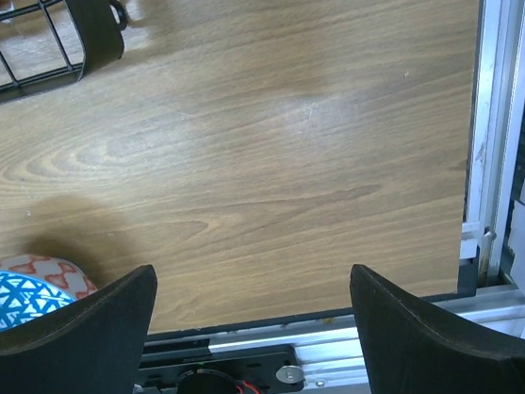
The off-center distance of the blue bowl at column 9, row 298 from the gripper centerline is twenty-one centimetres to the left.
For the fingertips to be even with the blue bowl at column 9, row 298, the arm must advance seven centimetres.
